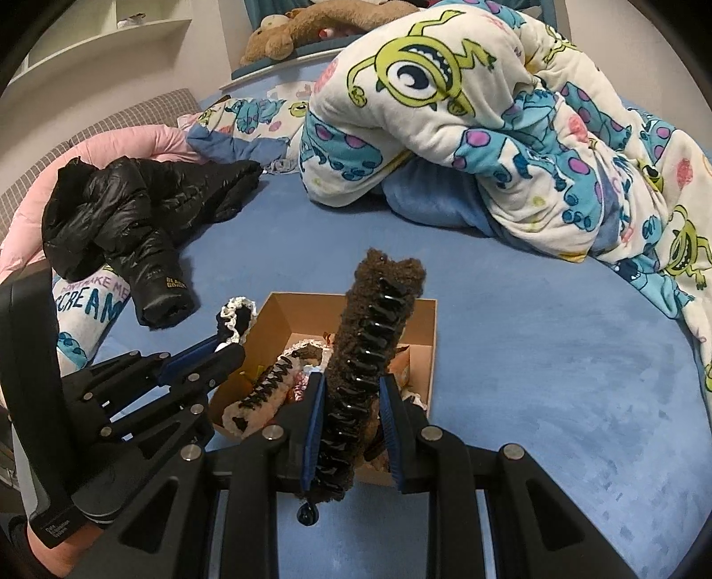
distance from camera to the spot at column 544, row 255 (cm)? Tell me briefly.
It's roughly 41.1 cm from the lens.
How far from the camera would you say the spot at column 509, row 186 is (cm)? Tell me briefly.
Roughly 35.3 cm.
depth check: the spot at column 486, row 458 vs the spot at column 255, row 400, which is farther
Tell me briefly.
The spot at column 255, row 400.
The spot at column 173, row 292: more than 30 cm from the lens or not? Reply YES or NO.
YES
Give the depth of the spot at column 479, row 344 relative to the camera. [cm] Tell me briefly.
Estimated at 31.5 cm.
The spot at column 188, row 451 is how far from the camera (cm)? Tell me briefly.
It's 6.4 cm away.
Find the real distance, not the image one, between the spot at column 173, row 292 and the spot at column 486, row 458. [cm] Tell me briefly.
About 48.7 cm apart.
